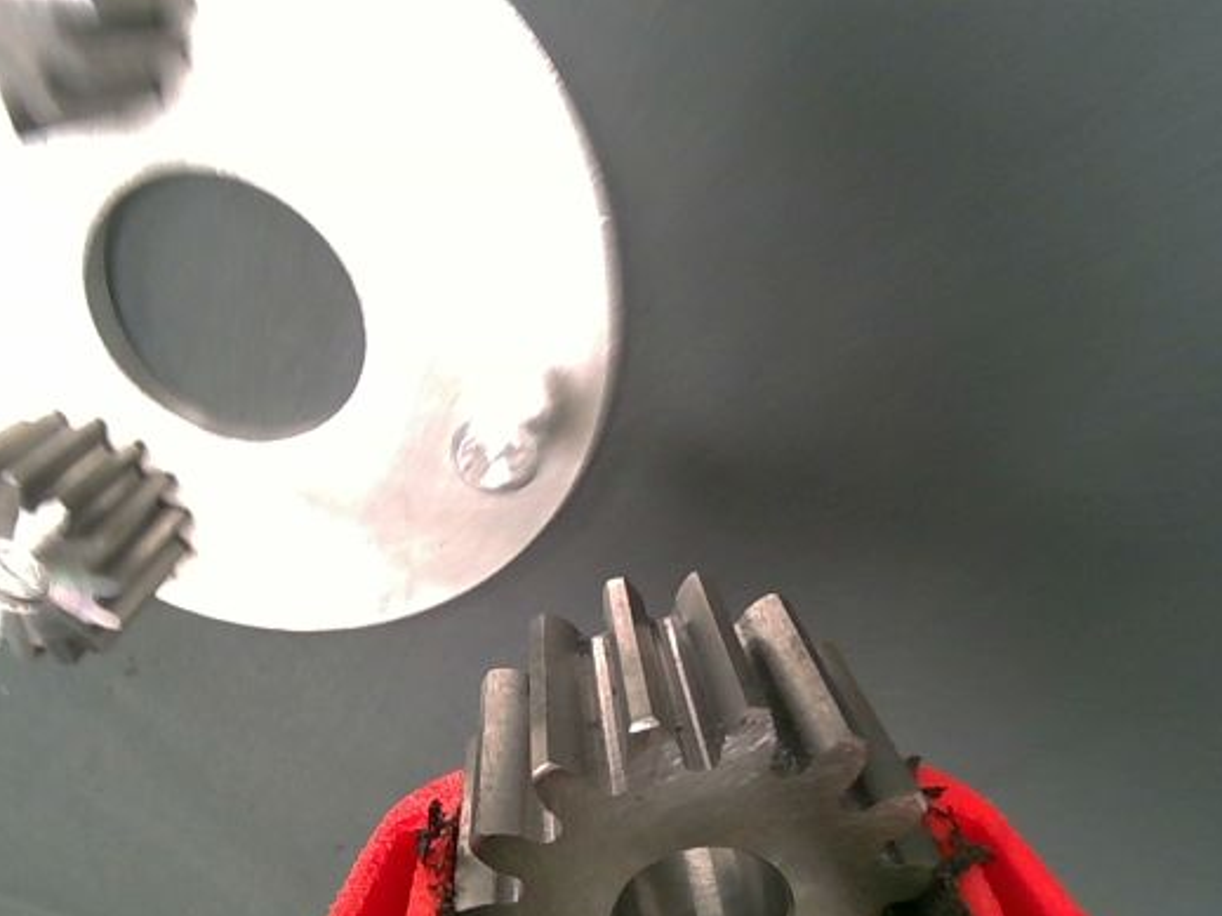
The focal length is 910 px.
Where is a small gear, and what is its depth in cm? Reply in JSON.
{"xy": [695, 834], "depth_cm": 7.5}
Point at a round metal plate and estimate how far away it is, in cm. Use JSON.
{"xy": [408, 121], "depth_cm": 14.3}
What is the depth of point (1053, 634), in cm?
18.9
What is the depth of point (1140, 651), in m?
0.189
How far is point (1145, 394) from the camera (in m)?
0.161
